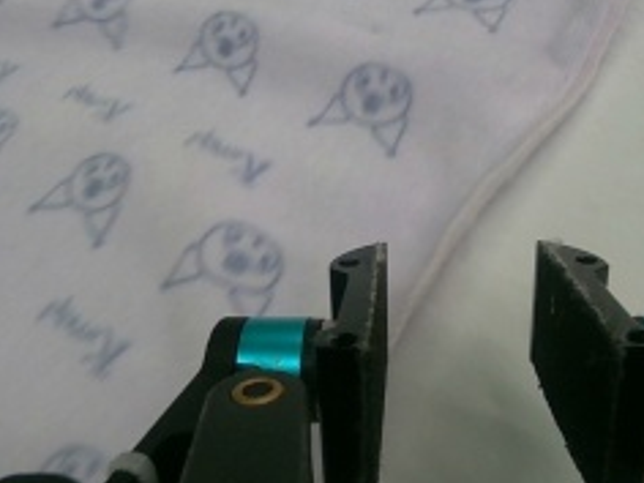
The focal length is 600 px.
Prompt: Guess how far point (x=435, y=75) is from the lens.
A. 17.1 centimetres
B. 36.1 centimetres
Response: A

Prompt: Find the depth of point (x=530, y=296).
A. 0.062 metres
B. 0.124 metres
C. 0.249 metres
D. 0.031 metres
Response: B

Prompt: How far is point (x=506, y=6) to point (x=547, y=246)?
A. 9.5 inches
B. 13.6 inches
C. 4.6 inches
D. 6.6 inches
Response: C

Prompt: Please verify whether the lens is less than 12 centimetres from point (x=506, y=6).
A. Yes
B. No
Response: B

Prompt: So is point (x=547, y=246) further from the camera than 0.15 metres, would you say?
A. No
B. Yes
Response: A

